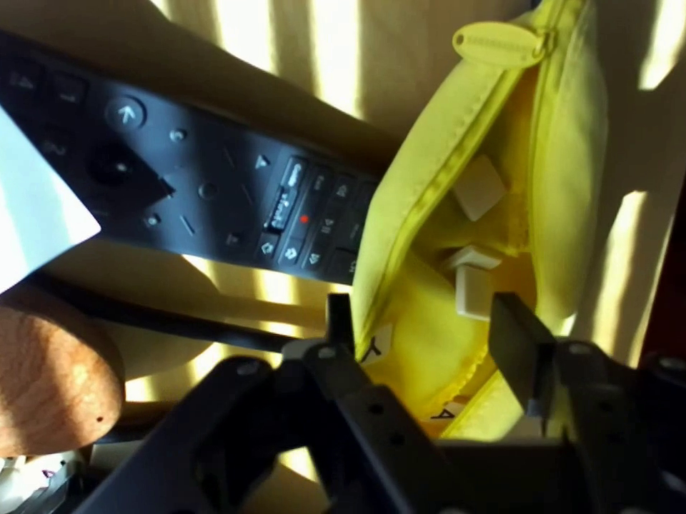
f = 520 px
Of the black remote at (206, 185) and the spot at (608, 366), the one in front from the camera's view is the spot at (608, 366).
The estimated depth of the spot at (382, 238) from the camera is 15.3 centimetres.
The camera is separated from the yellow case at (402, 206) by 15.0 centimetres.
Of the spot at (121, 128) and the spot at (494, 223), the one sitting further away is the spot at (494, 223).
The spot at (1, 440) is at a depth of 15.8 centimetres.
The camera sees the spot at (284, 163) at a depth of 15.9 centimetres.
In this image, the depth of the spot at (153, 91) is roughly 13.5 centimetres.
